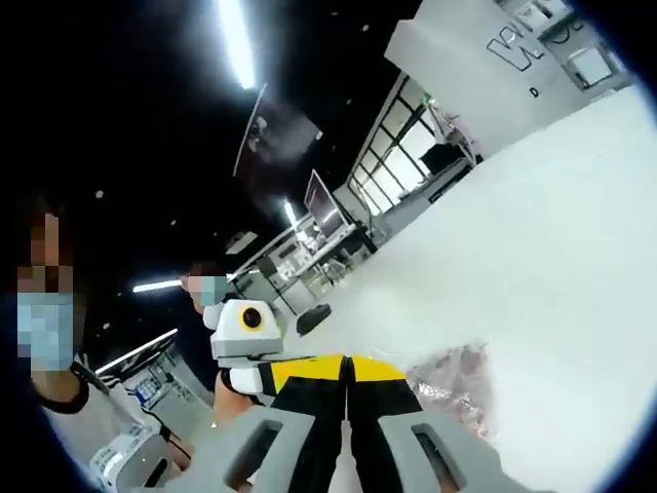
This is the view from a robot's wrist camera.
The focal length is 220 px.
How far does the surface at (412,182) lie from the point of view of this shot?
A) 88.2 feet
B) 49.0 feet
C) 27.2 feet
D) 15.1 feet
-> D)
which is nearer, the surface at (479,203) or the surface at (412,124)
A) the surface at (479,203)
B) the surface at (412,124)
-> A)
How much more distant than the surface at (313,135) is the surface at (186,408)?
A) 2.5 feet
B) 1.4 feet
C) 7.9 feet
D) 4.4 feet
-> C)
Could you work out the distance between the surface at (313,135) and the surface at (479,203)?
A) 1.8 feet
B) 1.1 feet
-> A)
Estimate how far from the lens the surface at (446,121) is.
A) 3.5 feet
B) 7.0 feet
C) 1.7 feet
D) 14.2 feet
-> B)
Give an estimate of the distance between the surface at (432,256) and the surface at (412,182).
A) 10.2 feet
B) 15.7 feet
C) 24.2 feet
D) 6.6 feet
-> B)
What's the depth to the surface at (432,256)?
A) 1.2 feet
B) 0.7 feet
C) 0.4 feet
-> A)
